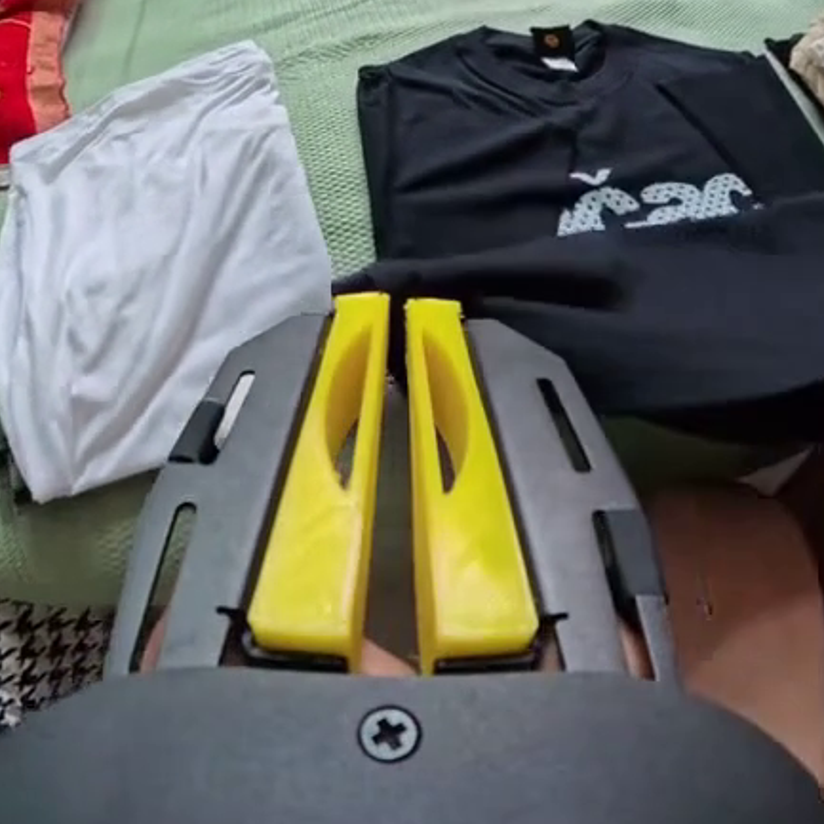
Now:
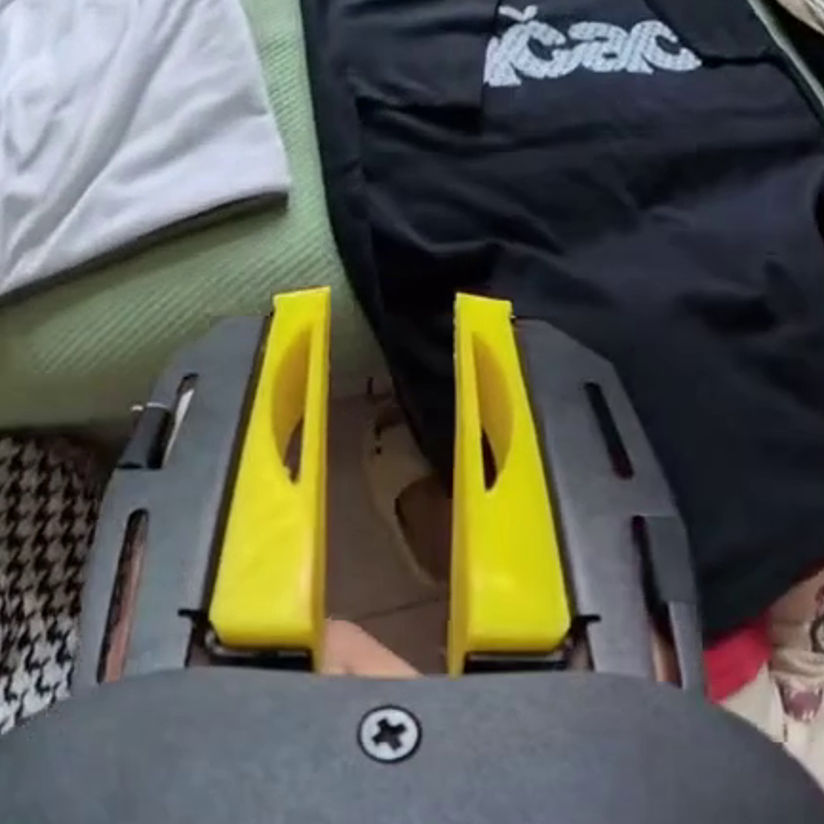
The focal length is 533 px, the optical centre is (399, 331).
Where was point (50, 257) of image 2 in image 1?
[121, 463]
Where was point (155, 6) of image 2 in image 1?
[218, 189]
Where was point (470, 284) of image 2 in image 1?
hidden
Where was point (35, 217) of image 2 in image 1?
[104, 422]
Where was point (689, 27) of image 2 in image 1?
[762, 176]
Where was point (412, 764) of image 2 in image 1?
on the gripper
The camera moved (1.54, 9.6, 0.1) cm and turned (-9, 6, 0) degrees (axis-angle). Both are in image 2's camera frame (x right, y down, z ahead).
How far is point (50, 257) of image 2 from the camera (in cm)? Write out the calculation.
Same point in image 1: (121, 463)
Lens distortion: too large to triangulate
Depth by eye ≈ 33.8 cm
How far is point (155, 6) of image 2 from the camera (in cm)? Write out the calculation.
Same point in image 1: (218, 189)
Lens distortion: too large to triangulate
Depth by eye ≈ 38.5 cm
